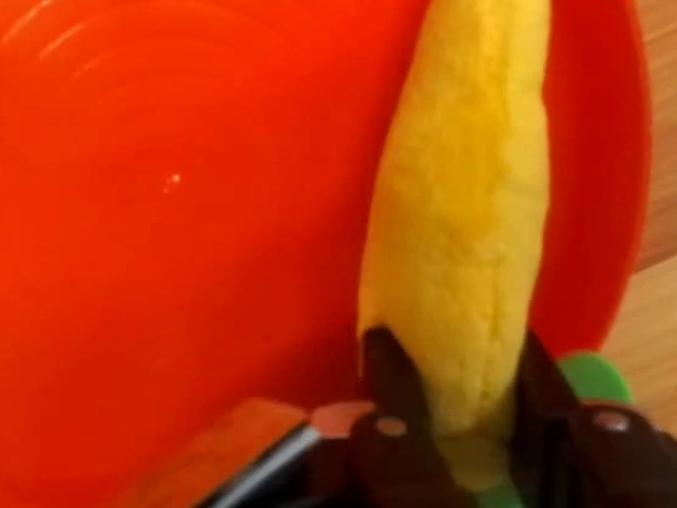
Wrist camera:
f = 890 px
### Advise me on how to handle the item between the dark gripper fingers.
Squeeze it gently from both sides, since it looks soft and could get dented.

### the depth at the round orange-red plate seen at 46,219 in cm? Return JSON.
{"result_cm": 18.8}

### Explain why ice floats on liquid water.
Ice is less dense than liquid water because water expands when it freezes.

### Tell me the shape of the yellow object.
Long and tapered

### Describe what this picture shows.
A slightly blurry close-up shows dark gripper fingers around a long, soft-looking yellow object on an orange-red plate, with a wooden surface at the right.

